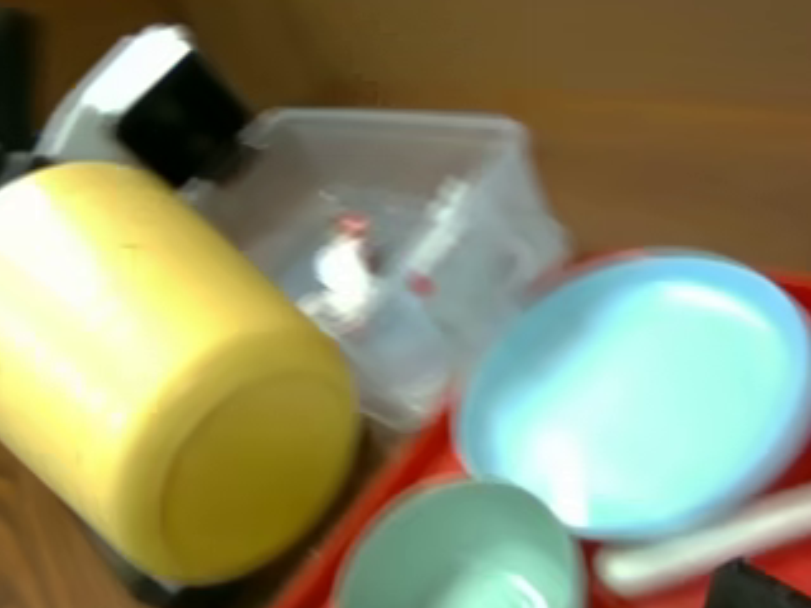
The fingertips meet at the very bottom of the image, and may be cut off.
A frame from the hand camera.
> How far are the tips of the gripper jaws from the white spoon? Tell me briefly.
32.7 centimetres, roughly.
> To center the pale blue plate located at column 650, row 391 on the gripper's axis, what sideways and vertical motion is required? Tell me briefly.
Move 17.9 centimetres right and 15.6 centimetres down.
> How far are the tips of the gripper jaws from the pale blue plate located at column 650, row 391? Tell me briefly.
38.9 centimetres, roughly.
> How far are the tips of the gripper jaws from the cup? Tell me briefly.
6.5 centimetres, roughly.
